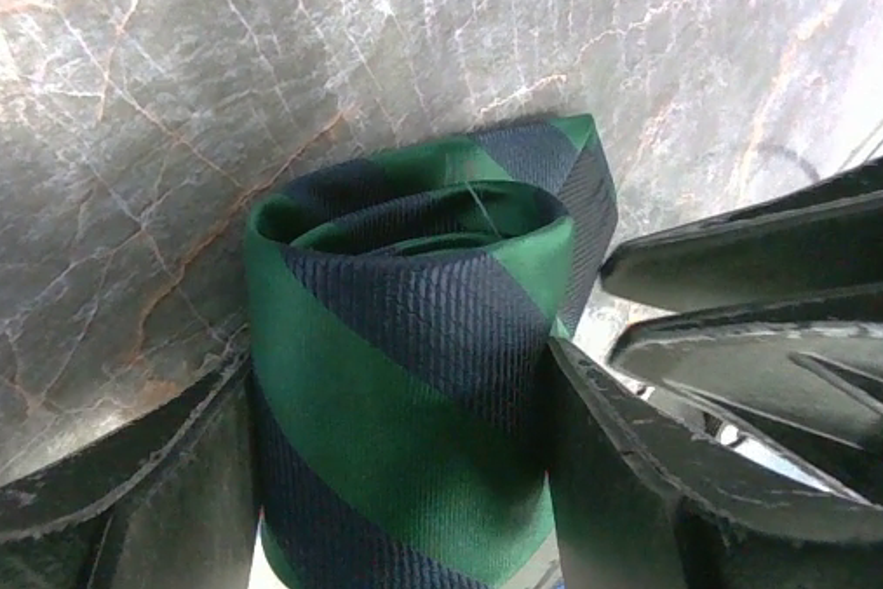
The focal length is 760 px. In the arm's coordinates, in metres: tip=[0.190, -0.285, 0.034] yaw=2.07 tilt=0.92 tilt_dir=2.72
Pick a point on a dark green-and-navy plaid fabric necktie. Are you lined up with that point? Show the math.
Dark green-and-navy plaid fabric necktie: pixel (448, 309)
Where the gripper would land if lowered straight down: (315, 312)
Gap right in the image ≈ -0.019 m (measured parallel to the ground, though from here the point appears right of the landing spot)
Gap up in the image ≈ 0.025 m
Image right, in the arm's axes = (cos(yaw), sin(yaw)) = (cos(2.07), sin(2.07)) = (-0.479, 0.878)
Image up, in the arm's axes = (-sin(yaw), cos(yaw)) = (-0.878, -0.479)
Move = gap right × image right + gap up × image up = -0.019 × (-0.479, 0.878) + 0.025 × (-0.878, -0.479) = (-0.013, -0.029) m
Goal = tip + move = (0.190, -0.285) + (-0.013, -0.029) = (0.177, -0.314) m
Distance to move = √((-0.013)² + (-0.029)²) = 0.032 m
Lined up (within 0.02 m)? 0.032 ≥ 0.02, so no
